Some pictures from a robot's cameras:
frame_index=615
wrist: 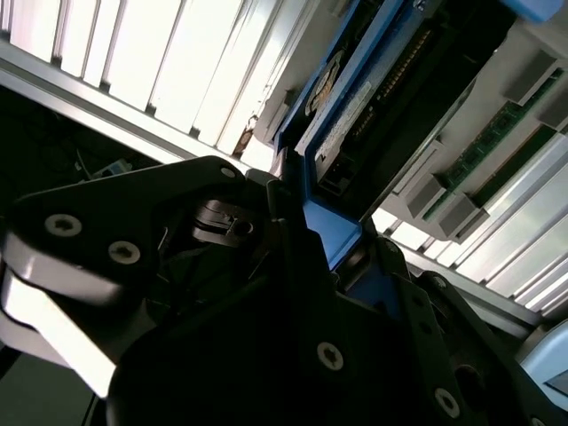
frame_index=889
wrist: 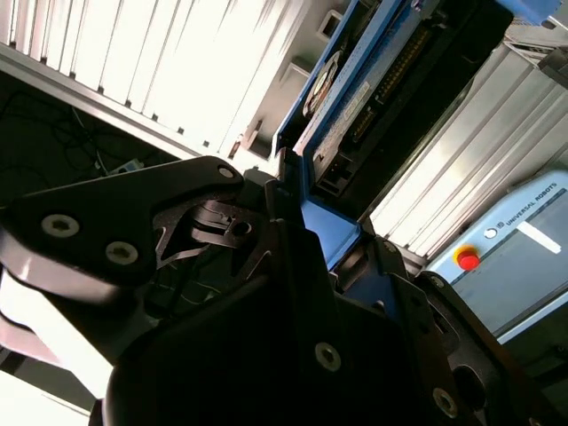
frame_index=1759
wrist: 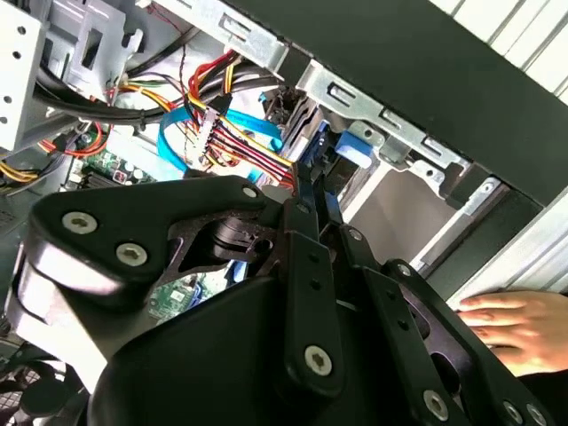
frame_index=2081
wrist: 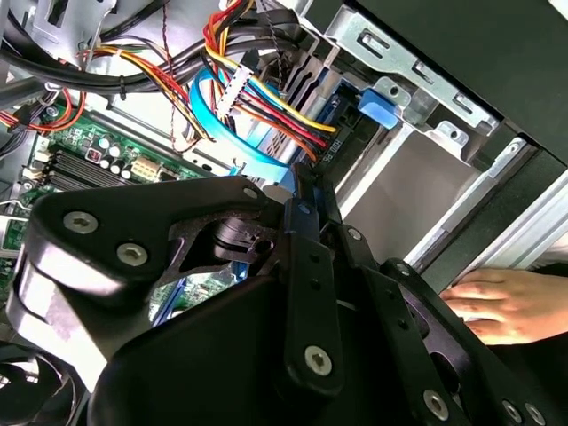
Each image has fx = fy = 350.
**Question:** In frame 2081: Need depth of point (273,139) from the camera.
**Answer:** 0.206 m.

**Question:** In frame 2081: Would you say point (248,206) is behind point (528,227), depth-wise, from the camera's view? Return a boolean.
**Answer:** False

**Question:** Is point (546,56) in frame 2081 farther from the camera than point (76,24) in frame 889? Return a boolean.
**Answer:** False

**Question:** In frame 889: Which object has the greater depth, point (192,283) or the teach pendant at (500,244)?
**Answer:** Point (192,283).

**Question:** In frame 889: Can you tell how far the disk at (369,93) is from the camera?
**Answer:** 0.124 m.

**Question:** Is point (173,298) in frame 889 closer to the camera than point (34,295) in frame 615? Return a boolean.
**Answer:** False

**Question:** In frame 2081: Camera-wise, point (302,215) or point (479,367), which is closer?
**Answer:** Point (479,367).

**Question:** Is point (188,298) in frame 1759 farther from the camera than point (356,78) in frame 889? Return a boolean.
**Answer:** True

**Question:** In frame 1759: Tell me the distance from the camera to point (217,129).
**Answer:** 0.150 m.

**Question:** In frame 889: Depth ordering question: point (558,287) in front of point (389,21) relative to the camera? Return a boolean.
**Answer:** False

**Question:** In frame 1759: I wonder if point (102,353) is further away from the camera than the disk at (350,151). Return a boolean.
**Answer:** False

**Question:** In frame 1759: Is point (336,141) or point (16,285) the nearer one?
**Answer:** Point (16,285).

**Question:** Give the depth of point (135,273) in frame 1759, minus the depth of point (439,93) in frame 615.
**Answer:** -0.048 m.

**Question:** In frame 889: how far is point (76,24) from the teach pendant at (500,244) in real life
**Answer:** 0.657 m.

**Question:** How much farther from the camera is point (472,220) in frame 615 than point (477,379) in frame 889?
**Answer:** 0.191 m.

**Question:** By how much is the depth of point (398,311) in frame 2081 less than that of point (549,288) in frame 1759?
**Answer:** 0.301 m.

